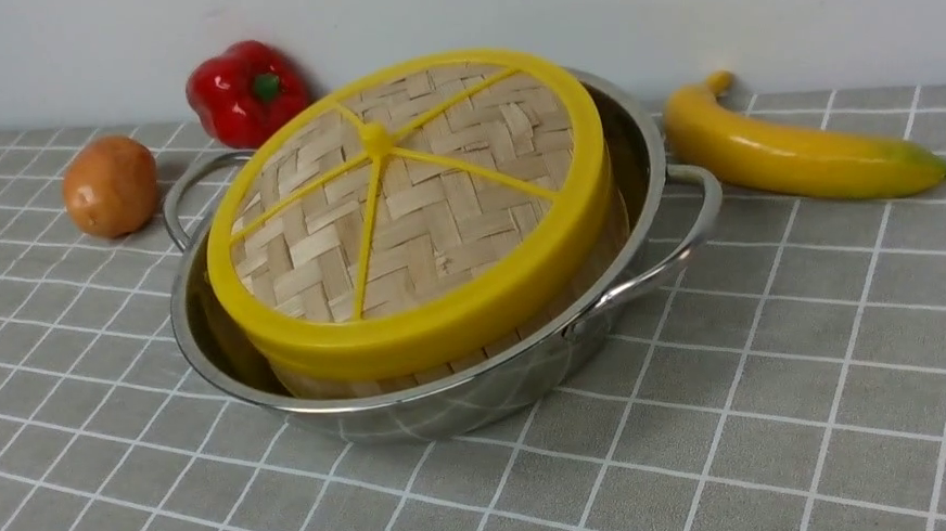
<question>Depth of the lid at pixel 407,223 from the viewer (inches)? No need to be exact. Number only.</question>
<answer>20</answer>
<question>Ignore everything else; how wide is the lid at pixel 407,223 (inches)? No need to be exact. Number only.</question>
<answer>9</answer>
